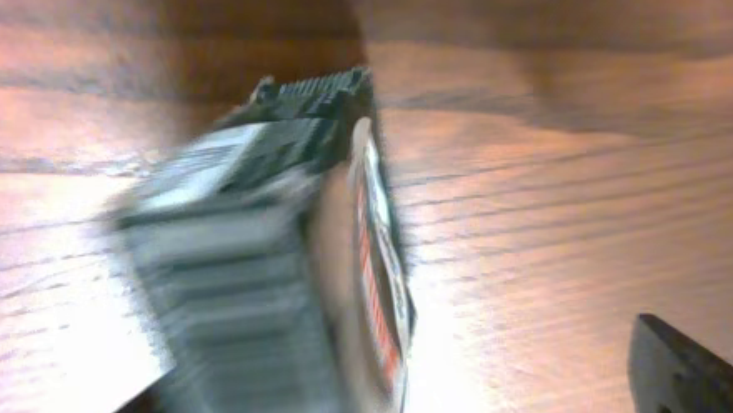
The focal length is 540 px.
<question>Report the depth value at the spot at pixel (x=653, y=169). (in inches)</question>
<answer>5.7 in</answer>
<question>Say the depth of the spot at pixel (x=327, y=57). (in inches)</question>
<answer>4.8 in</answer>
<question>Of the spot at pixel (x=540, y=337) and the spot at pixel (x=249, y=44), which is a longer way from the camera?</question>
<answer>the spot at pixel (x=540, y=337)</answer>
